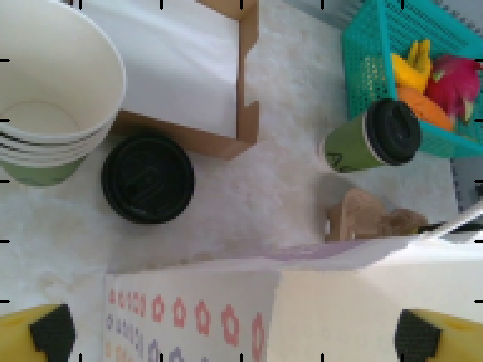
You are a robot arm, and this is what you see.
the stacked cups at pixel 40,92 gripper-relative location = left: 0.153m; up: 0.038m; forward: 0.199m
